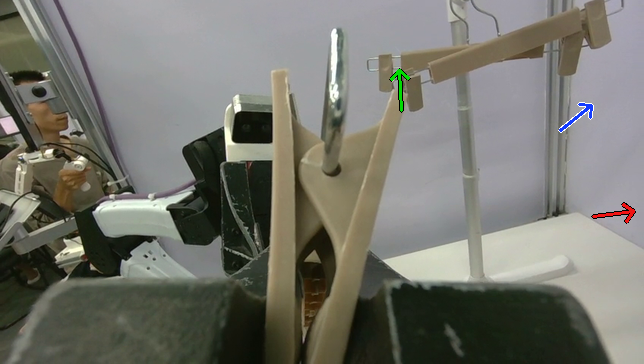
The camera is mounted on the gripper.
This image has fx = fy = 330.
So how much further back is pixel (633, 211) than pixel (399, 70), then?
13.2 cm
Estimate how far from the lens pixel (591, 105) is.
68.3 cm
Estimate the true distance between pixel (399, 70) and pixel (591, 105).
47.6 cm
